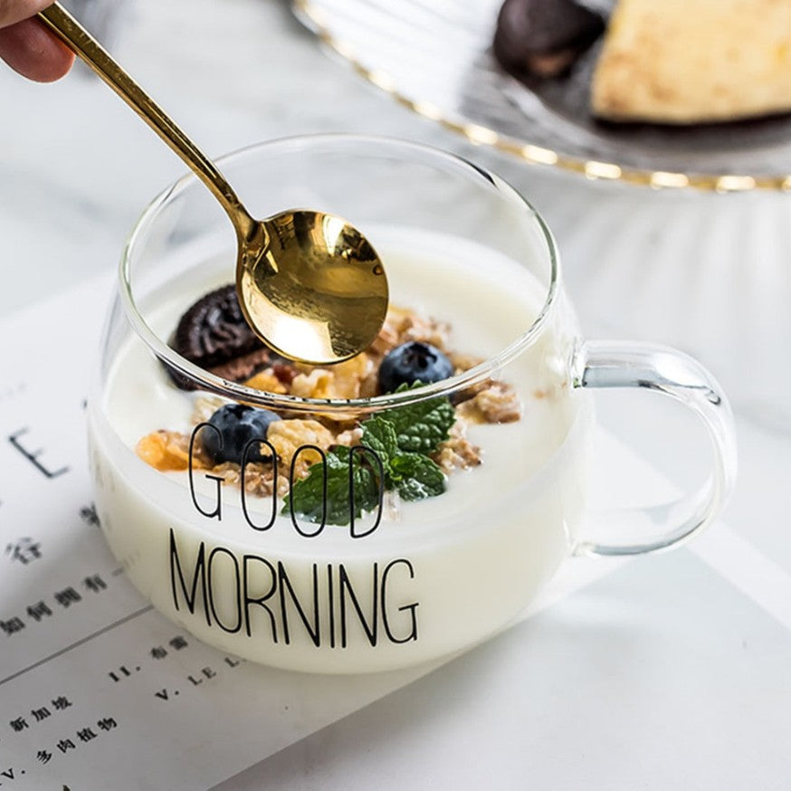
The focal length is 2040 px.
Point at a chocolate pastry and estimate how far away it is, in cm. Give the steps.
Position in the image: (218, 339)
Endpoints: (186, 311), (255, 371)
Apparent size = sqrt((255 - 186)^2 + (371 - 311)^2) = 91 px
Physical size ≈ 2.0 cm
Distance = focal length * physical size / apparent size = 2040 * 2.0 / 91 = 44.8 cm
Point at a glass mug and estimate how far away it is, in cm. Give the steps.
Position in the image: (360, 443)
Endpoints: (93, 465), (704, 370)
Apparent size = sqrt((704 - 93)^2 + (465 - 370)^2) = 618 px
Physical size ≈ 12.3 cm
Distance = focal length * physical size / apparent size = 2040 * 12.3 / 618 = 40.6 cm
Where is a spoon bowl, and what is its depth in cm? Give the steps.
Position in the image: (312, 286)
Endpoints: (260, 223), (366, 346)
Apparent size = sqrt((366 - 260)^2 + (346 - 223)^2) = 162 px
Physical size ≈ 3.4 cm
Distance = focal length * physical size / apparent size = 2040 * 3.4 / 162 = 42.8 cm
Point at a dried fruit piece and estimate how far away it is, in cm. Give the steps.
Position in the image: (166, 451)
Endpoints: (138, 443), (200, 460)
Apparent size = sqrt((200 - 138)^2 + (460 - 443)^2) = 64 px
Physical size ≈ 1.3 cm
Distance = focal length * physical size / apparent size = 2040 * 1.3 / 64 = 41.4 cm
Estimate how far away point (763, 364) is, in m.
0.530
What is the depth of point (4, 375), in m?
0.497
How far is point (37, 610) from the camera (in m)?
0.436
